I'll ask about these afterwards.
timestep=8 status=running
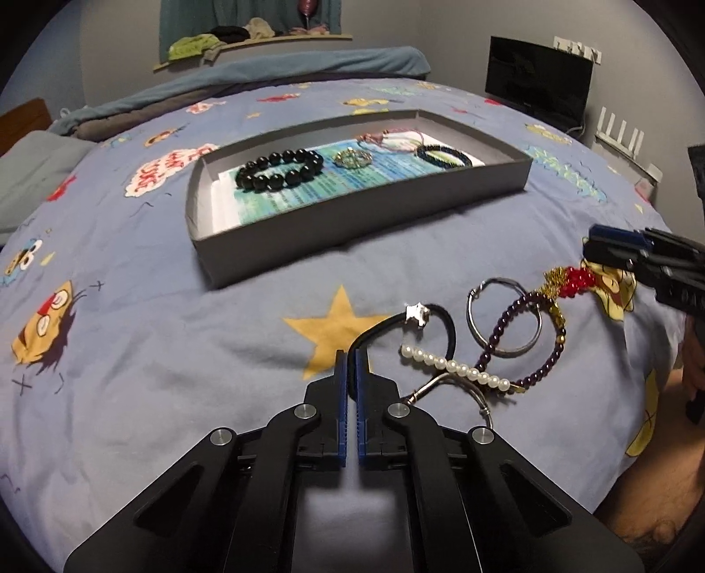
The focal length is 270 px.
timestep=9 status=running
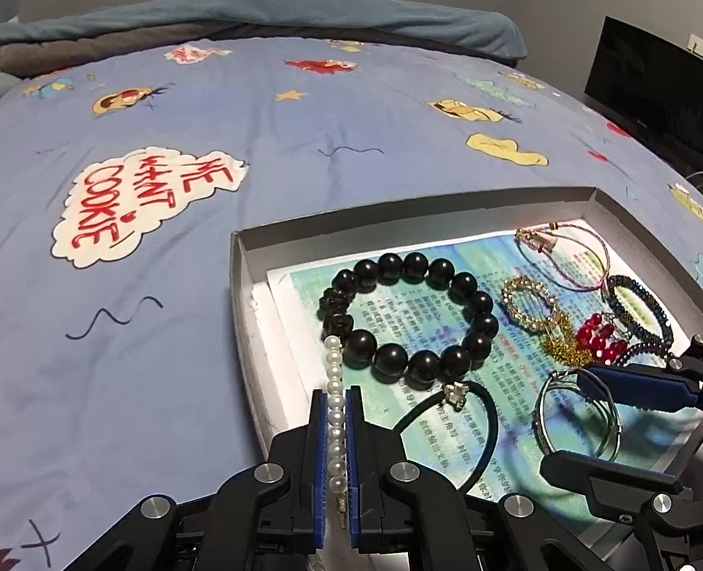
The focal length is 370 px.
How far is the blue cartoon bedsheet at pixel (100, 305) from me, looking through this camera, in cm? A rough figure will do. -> 16 cm
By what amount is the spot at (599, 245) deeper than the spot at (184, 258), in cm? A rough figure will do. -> 6 cm
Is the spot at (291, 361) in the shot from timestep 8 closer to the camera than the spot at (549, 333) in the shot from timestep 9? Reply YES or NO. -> YES
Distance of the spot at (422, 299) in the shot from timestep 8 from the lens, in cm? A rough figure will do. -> 14 cm
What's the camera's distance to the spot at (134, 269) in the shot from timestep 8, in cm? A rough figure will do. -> 16 cm
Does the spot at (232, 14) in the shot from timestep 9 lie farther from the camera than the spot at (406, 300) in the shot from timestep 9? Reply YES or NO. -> YES
